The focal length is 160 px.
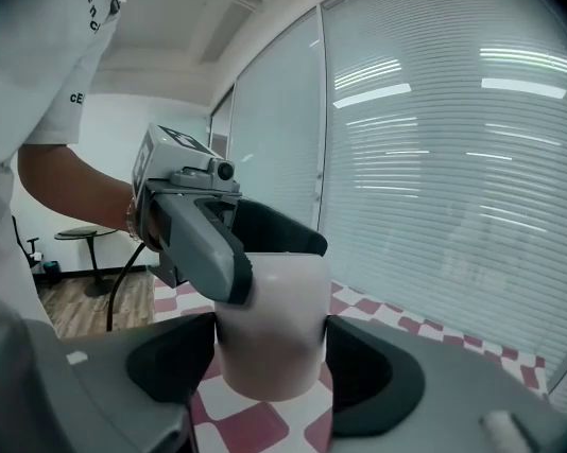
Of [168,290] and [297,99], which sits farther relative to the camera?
[297,99]

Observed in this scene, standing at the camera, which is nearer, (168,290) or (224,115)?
(168,290)

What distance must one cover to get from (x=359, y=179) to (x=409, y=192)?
0.18 metres

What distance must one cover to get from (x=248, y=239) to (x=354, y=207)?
544 millimetres

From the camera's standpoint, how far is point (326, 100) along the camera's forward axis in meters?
0.65

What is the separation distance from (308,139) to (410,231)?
23.30 inches

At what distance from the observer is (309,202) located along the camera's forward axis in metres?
0.75

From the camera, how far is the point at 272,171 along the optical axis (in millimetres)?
971

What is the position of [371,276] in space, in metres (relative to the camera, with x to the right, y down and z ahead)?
(0.320, 0.175, 0.533)

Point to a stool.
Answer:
(82, 232)

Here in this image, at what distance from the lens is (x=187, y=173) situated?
11.7 centimetres

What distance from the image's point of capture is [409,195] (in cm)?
44.9

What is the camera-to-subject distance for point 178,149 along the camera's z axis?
11.0 cm

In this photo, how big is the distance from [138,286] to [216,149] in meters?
2.33

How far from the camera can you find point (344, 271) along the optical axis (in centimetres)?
61.3

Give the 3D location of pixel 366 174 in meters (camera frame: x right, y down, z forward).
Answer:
(0.306, -0.193, 0.554)

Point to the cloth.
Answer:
(252, 427)

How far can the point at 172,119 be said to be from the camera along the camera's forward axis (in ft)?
6.12

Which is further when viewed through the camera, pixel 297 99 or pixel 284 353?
pixel 297 99
